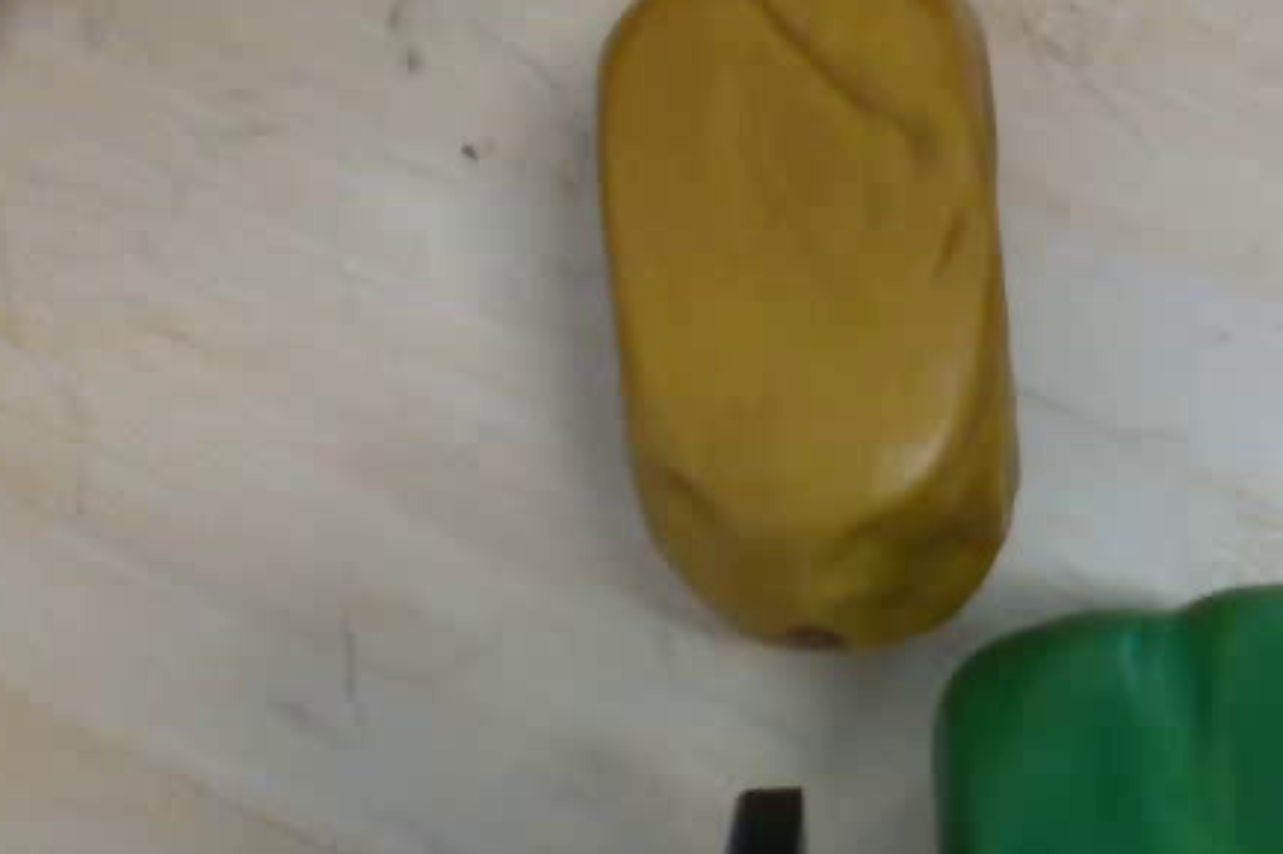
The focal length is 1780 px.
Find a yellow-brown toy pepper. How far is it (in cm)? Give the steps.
Location: (811, 279)
Edge pixels: (614, 298), (1004, 273)
Size in pixels = √((1004 − 614)² + (298 − 273)²) = 391 px
Actual size ≈ 4.4 cm
Distance = focal length × actual size ÷ size in pixels = 1780 × 4.4 ÷ 391 = 20.0 cm
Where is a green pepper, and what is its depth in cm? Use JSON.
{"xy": [1228, 852], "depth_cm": 18.8}
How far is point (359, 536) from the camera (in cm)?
24.4
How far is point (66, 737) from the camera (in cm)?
23.8
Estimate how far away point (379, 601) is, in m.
0.242
